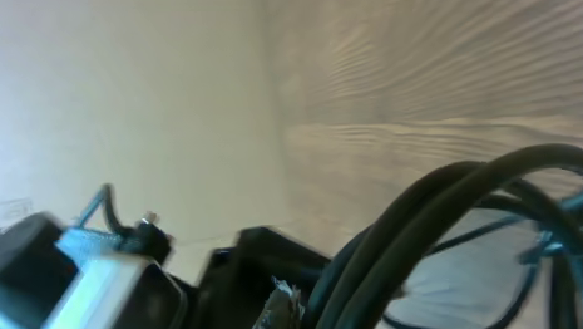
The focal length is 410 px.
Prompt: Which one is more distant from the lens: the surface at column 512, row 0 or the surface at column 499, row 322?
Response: the surface at column 499, row 322

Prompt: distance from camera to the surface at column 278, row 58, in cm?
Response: roughly 86.2 centimeters

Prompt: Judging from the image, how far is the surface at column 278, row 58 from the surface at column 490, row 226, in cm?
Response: roughly 63.3 centimeters

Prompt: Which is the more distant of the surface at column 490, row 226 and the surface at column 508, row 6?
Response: the surface at column 490, row 226

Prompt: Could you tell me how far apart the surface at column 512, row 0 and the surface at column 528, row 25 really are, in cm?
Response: roughly 2.3 centimeters

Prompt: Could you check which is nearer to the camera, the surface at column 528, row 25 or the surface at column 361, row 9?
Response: the surface at column 528, row 25

